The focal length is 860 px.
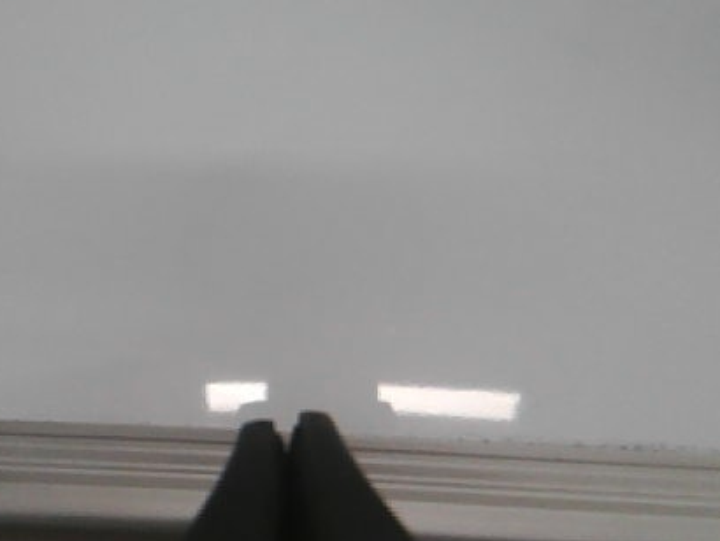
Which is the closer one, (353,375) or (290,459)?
(290,459)

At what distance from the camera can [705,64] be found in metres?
0.190

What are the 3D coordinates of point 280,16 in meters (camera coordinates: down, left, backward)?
(-0.055, 0.017, -0.185)

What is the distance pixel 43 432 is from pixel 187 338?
34mm

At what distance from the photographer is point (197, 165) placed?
0.183 meters

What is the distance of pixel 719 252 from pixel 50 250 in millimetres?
142

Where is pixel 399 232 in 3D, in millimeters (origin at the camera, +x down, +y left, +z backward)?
(-8, -8, -185)

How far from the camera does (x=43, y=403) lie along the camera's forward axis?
177 mm

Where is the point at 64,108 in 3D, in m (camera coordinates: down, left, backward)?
(-0.035, 0.064, -0.182)

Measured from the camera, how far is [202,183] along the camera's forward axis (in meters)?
0.183

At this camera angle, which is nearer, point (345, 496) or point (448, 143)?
point (345, 496)

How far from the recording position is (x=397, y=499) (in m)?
0.168

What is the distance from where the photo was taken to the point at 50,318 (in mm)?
179

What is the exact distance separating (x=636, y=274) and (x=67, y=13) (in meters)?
0.135

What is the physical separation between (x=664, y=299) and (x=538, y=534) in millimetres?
57

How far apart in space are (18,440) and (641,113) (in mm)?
146

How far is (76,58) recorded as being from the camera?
0.598 ft

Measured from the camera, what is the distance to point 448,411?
0.182 m

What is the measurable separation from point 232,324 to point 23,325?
4.4 cm

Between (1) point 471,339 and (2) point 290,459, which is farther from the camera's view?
(1) point 471,339

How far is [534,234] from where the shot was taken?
0.613 ft
